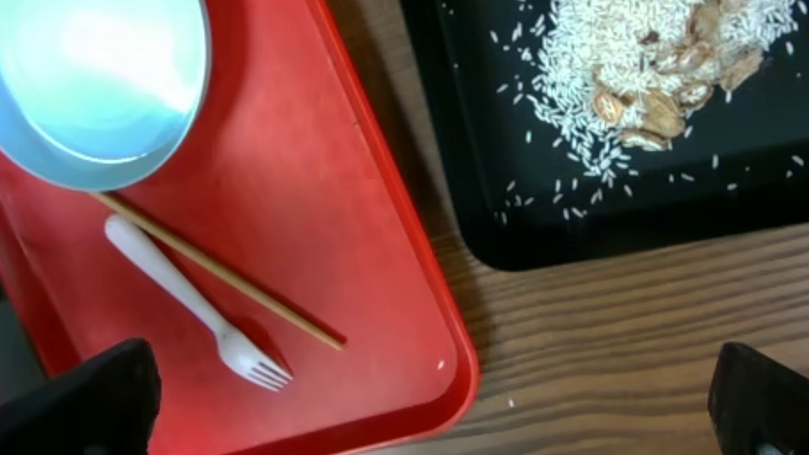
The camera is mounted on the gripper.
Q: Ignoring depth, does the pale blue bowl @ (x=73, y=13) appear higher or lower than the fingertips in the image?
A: higher
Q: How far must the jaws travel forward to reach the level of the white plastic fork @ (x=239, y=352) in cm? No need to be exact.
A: 21 cm
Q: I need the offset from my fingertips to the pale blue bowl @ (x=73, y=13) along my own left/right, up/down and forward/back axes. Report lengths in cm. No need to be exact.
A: left: 22 cm, up: 1 cm and forward: 28 cm
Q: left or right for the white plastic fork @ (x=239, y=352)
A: left
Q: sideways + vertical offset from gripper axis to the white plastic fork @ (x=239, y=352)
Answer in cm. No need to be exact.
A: left: 13 cm and down: 19 cm
